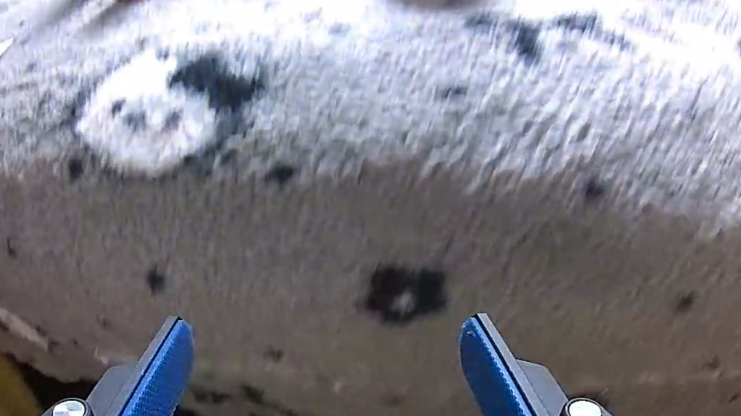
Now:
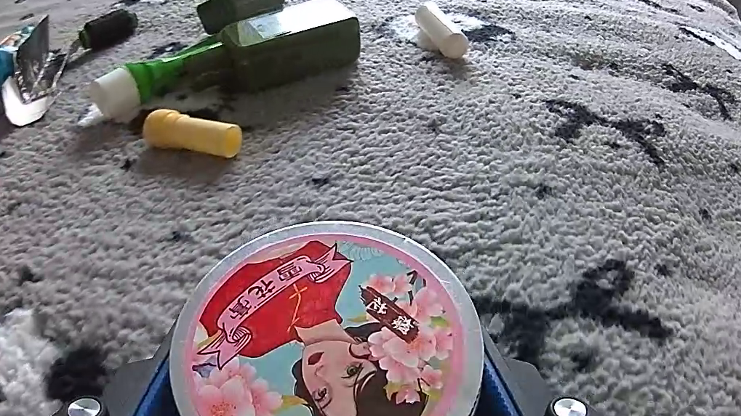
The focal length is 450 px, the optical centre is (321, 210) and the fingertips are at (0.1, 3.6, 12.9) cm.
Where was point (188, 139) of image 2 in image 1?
out of view
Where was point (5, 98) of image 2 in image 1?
out of view
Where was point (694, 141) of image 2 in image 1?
out of view
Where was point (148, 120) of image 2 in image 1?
out of view
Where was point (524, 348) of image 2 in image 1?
[521, 39]
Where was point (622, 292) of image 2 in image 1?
[595, 26]
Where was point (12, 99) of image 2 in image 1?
out of view
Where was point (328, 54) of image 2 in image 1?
out of view
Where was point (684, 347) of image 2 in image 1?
[651, 57]
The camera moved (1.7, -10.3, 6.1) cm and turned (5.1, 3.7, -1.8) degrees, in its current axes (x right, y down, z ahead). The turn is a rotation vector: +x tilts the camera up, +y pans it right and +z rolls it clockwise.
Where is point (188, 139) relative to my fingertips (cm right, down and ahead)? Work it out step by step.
In image 1: out of view, so can't triangulate
Depth: about 21.1 cm
Right of the camera: about -6.5 cm
Down from the camera: about -3.5 cm
Offset = (right, down, depth) - fingertips = (-6.5, -3.5, 21.1) - (0.1, 3.6, 12.9) = (-6.6, -7.1, 8.2) cm
Would closing now pinch that exact spot? no
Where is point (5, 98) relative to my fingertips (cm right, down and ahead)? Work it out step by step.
In image 1: out of view, so can't triangulate
Depth: about 24.0 cm
Right of the camera: about -21.3 cm
Down from the camera: about -7.6 cm
Offset = (right, down, depth) - fingertips = (-21.3, -7.6, 24.0) - (0.1, 3.6, 12.9) = (-21.4, -11.2, 11.1) cm
Would closing now pinch that exact spot? no
